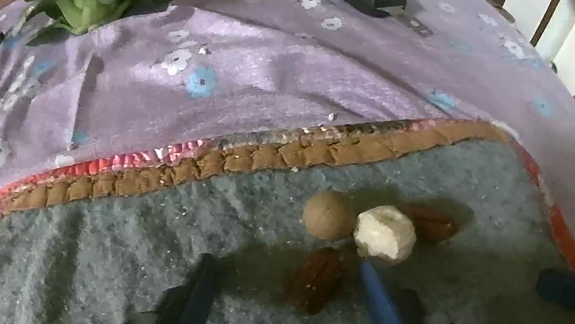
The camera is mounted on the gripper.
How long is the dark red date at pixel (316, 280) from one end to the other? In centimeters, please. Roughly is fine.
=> 3 centimeters
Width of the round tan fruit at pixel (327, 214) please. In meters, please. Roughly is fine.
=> 0.02 meters
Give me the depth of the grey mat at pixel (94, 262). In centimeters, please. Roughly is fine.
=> 12 centimeters
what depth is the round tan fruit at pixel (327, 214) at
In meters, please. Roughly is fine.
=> 0.12 meters
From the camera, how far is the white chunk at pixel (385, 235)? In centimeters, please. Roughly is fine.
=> 11 centimeters
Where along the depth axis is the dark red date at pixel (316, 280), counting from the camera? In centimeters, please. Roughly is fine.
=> 11 centimeters
